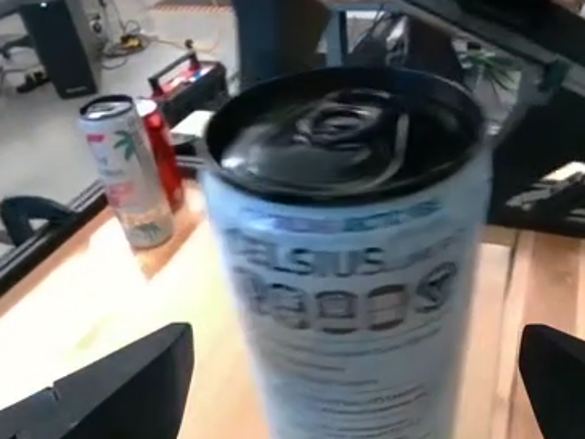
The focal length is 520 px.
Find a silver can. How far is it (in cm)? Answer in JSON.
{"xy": [110, 119], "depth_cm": 48.3}
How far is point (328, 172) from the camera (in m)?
0.112
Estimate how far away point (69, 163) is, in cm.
260.9
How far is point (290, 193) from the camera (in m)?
0.108
